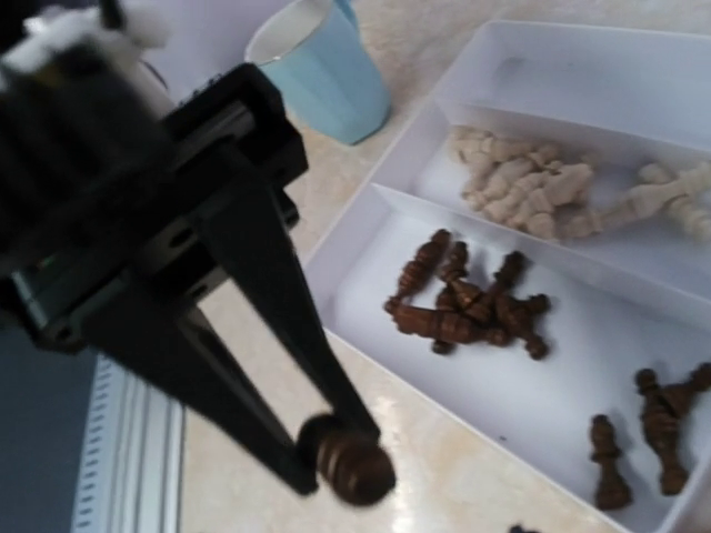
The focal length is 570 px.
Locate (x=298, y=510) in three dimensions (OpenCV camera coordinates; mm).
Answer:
(-31, 145, 322)

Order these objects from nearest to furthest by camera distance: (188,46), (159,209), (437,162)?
(159,209), (437,162), (188,46)

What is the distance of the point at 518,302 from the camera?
0.298m

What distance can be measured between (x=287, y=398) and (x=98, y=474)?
0.204 meters

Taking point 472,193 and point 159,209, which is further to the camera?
point 472,193

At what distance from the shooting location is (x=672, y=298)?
0.240m

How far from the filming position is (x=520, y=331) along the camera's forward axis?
289 mm

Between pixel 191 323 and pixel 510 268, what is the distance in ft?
0.661

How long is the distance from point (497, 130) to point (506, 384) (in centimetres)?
17.8

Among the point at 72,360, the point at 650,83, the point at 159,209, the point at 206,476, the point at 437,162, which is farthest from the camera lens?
the point at 72,360

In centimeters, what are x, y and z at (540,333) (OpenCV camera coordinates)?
(10.2, 3.6, 29.3)

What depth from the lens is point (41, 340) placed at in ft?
0.446

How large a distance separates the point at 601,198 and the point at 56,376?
0.546m

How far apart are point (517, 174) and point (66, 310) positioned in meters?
0.282

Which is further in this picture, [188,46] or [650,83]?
[188,46]

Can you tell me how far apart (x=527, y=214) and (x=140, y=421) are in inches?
13.55

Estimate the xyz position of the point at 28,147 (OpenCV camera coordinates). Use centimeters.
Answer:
(-3.9, -1.5, 6.3)

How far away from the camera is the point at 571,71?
38.2 cm

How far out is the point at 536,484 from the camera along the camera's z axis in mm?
255

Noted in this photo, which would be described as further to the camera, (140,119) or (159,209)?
(159,209)

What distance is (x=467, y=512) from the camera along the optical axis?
26.7 cm

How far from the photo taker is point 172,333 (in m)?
0.136

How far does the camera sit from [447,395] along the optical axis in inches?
12.02
